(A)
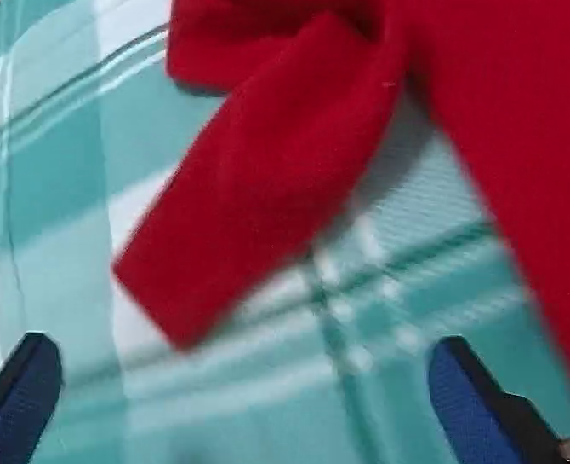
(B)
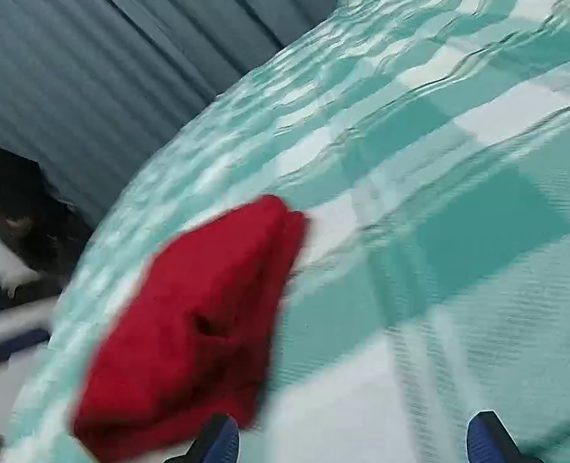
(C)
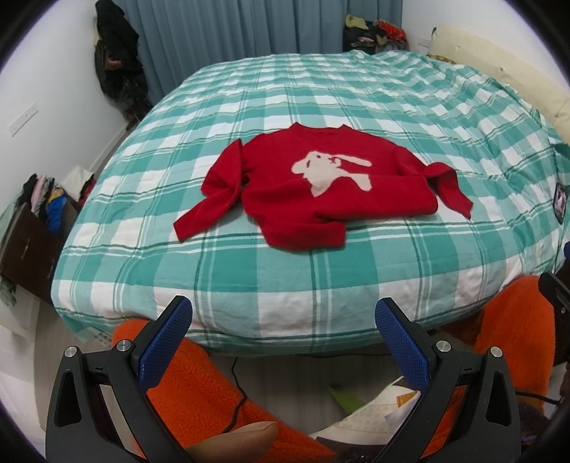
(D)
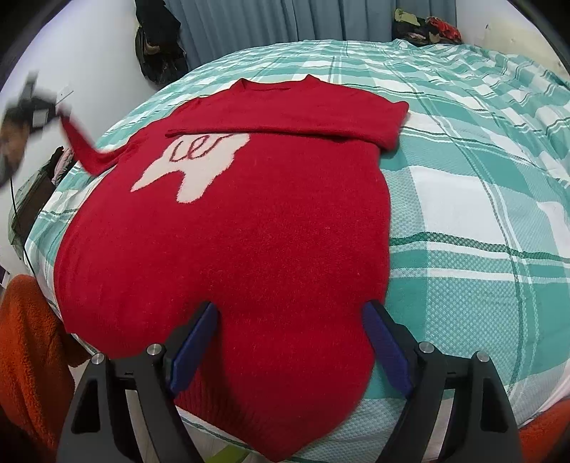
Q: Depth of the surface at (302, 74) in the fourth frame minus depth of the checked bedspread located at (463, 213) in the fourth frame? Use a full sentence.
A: The camera's distance to the surface at (302, 74) in the fourth frame is greater than its distance to the checked bedspread located at (463, 213) in the fourth frame by 0.25 meters.
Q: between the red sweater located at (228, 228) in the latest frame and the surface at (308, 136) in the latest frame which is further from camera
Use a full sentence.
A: Measured from the camera, the farther of the red sweater located at (228, 228) in the latest frame and the surface at (308, 136) in the latest frame is the surface at (308, 136) in the latest frame.
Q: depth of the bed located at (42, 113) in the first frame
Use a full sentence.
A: The camera sees the bed located at (42, 113) in the first frame at a depth of 0.26 meters.
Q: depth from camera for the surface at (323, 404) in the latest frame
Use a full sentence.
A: In camera coordinates, the surface at (323, 404) in the latest frame has a depth of 0.08 meters.
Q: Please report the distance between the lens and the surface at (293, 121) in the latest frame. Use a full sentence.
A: The depth of the surface at (293, 121) in the latest frame is 0.21 meters.
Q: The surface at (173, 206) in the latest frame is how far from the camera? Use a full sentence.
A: The range from the camera to the surface at (173, 206) in the latest frame is 0.15 meters.
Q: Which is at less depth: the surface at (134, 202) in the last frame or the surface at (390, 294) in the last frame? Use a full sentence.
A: Between the surface at (390, 294) in the last frame and the surface at (134, 202) in the last frame, the nearer to the camera turns out to be the surface at (390, 294) in the last frame.
